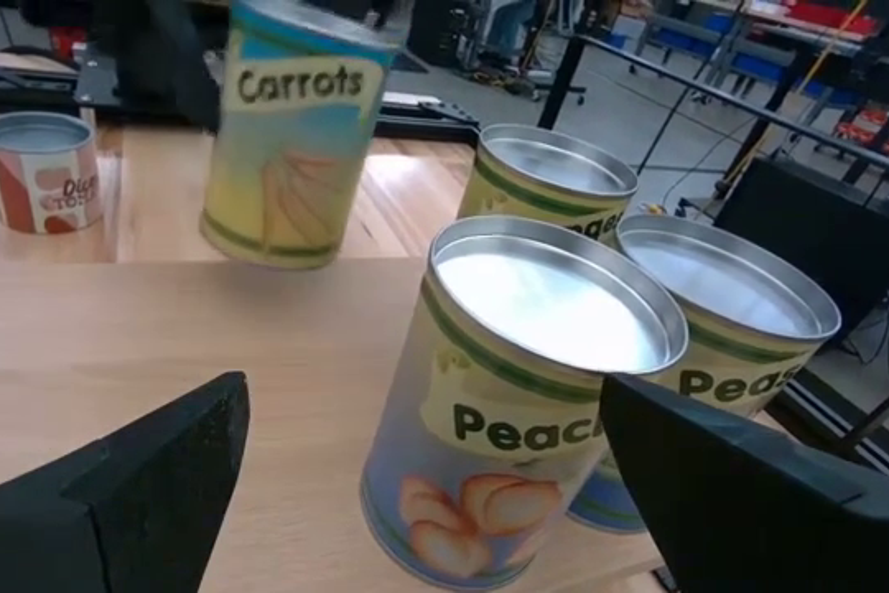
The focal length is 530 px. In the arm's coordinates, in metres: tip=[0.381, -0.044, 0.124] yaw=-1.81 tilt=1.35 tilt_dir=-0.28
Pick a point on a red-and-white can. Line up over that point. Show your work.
Red-and-white can: at (40, 170)
Where the gripper would land: below the image
Gap right in the image ≈ -0.211 m
Gap up in the image ≈ 0.228 m
Image right, in the arm's axes = (cos(yaw), sin(yaw)) = (cos(-1.81), sin(-1.81)) = (-0.237, -0.972)
Image up, in the arm's axes = (-sin(yaw), cos(yaw)) = (0.972, -0.237)
Move = gap right * image right + gap up * image up = -0.211 * (-0.237, -0.972) + 0.228 * (0.972, -0.237) = (0.272, 0.151) m
Target = tip + move = (0.381, -0.044) + (0.272, 0.151) = (0.653, 0.107) m
Distance to move = sqrt(0.272^2 + 0.151^2) = 0.311 m
Lined up to begin with (within 0.02 m)? 0.311 >= 0.02, so no
